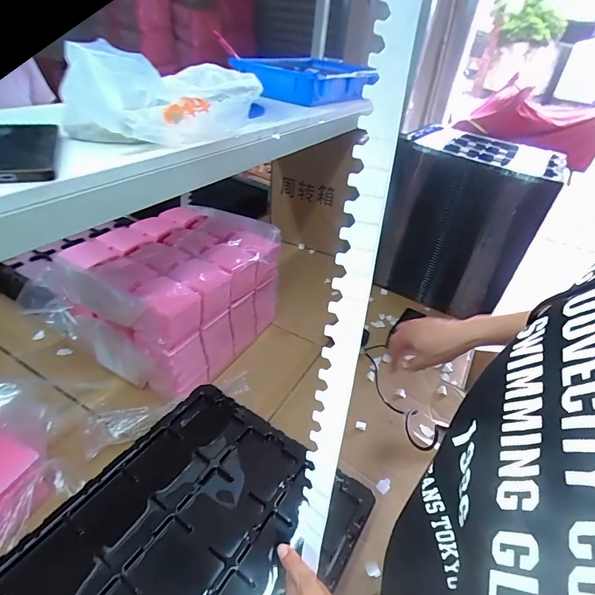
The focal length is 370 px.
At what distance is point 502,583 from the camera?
18.3 centimetres

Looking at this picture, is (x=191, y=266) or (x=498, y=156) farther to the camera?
(x=498, y=156)

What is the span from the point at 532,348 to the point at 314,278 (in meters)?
0.80

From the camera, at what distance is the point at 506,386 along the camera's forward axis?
25.3 cm

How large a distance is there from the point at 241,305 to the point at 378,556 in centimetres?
47.8

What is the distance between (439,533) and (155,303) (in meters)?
0.47

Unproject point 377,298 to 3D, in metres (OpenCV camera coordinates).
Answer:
(0.211, 0.004, 0.980)

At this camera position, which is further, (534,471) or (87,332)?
(87,332)

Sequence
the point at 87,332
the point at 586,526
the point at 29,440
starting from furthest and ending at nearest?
the point at 87,332
the point at 29,440
the point at 586,526

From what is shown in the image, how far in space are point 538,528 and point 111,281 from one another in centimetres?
58.7

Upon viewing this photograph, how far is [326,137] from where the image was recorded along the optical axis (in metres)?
0.77

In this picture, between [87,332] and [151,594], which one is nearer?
[151,594]

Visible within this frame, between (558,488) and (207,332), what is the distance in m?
0.58

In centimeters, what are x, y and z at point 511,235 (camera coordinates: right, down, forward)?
(49.7, -14.4, 86.4)

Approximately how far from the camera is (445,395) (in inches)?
30.46

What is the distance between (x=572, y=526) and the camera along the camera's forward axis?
173 mm

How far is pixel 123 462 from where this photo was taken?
527 millimetres

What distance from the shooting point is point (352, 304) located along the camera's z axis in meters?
0.30

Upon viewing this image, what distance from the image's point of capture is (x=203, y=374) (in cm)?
71.8

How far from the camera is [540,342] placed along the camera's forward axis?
0.25m

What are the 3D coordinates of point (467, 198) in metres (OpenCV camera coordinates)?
(0.393, -0.229, 0.858)

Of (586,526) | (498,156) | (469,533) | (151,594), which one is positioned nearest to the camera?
(586,526)

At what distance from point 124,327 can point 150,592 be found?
0.37 meters
